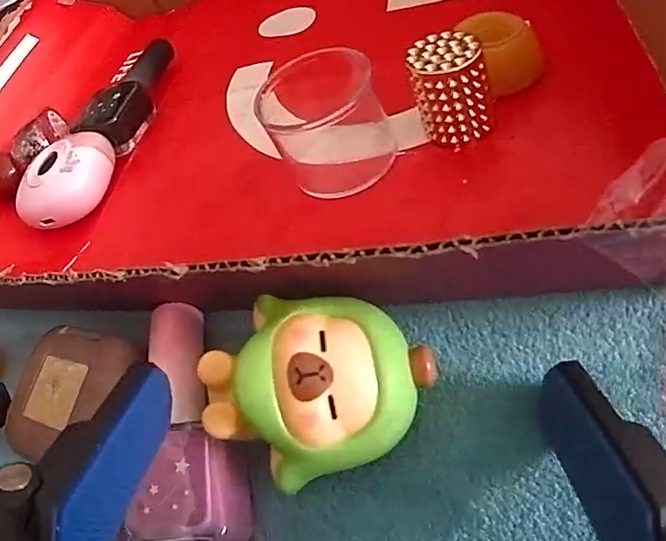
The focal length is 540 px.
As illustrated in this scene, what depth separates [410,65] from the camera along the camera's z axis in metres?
0.16

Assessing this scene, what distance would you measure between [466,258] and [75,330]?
12.9 cm

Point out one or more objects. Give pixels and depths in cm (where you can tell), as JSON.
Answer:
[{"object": "green capybara toy", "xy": [324, 387], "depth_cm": 10.8}, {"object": "pink nail polish bottle", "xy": [186, 470], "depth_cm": 11.9}, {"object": "clear plastic cup", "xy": [329, 124]}, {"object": "amber jar", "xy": [502, 52], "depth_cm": 16.5}, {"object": "gold studded cylinder", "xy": [449, 89], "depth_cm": 15.4}]

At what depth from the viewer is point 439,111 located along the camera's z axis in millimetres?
162

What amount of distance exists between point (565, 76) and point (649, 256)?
101mm

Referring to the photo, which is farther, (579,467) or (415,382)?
(415,382)

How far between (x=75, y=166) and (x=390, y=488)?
7.02 inches

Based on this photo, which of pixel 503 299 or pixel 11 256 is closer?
pixel 503 299

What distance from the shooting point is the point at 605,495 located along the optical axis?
0.249 ft

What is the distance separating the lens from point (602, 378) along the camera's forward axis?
114 mm

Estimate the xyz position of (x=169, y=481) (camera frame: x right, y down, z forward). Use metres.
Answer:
(-0.039, 0.052, 0.119)

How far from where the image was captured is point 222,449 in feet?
0.41

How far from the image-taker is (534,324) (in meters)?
0.13

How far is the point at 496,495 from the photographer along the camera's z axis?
0.358 feet

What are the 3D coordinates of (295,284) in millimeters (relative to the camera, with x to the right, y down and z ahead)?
(-8, 3, 121)

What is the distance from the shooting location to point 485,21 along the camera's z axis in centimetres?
17.7

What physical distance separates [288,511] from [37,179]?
0.18 meters

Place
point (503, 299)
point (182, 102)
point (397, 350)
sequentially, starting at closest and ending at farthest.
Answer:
point (397, 350), point (503, 299), point (182, 102)
